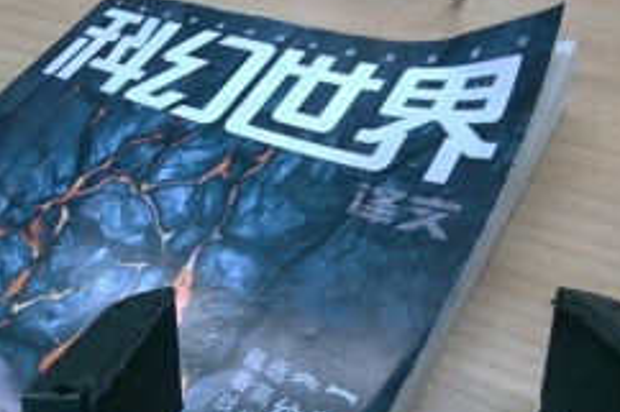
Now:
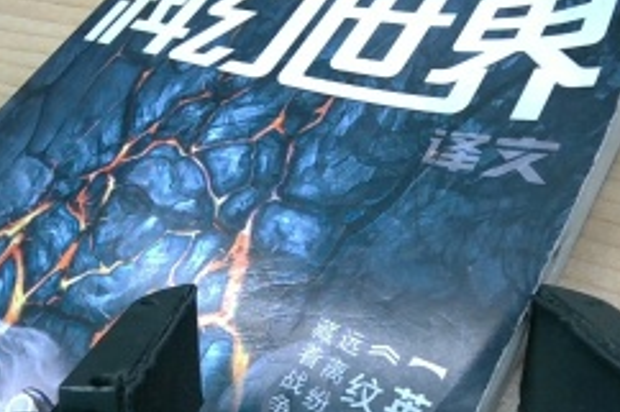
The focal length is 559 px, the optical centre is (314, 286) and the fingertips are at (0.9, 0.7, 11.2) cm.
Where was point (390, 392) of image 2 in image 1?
out of view
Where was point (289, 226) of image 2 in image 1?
[228, 263]
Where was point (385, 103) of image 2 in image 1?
[318, 156]
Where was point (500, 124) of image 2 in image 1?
[415, 184]
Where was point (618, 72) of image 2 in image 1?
[509, 150]
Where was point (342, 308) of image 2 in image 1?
[271, 339]
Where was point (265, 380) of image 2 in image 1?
[200, 402]
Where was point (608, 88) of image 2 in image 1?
[501, 162]
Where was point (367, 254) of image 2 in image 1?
[295, 292]
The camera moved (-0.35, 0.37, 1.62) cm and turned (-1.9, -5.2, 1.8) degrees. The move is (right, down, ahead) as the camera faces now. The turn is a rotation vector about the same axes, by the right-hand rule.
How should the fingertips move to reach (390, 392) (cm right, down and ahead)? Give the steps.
Match in image 1: out of view, so can't triangulate
Depth by eye ≈ 10.1 cm
Right of the camera = (x − centre x) × depth / focal length = (390 − 314) × 10.1 / 559 = 1.4 cm
Down from the camera = (y − centre y) × depth / focal length = (392 − 286) × 10.1 / 559 = 1.9 cm
From the fingertips = (right, down, depth) − fingertips = (1.4, 1.9, 10.1) − (0.9, 0.7, 11.2) = (0.5, 1.2, -1.1) cm
Between the fingers? yes
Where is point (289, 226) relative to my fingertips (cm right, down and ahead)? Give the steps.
Match in image 1: (228, 263)
Lens distortion: small
Corrected for the turn = (228, 263) rotated by (1.9, 5.2, -1.8) degrees = (278, 247)
Shift in y = 247 − 226 = 21 px
Pixels from centre = 247 − 286 = -39 px
Depth = (focal length × move down − pixels from centre × move ahead) / shift = (559 × 0.37 − (-39) × 1.62) / 21 = (206.83 − (-63.18)) / 21 = 270.01 / 21 = 12.9 cm
Right of the camera = (x − centre x) × depth / focal length = (289 − 314) × 12.9 / 559 = -0.6 cm
Down from the camera = (y − centre y) × depth / focal length = (226 − 286) × 12.9 / 559 = -1.4 cm
From the fingertips = (right, down, depth) − fingertips = (-0.6, -1.4, 12.9) − (0.9, 0.7, 11.2) = (-1.5, -2.1, 1.7) cm
Between the fingers? no
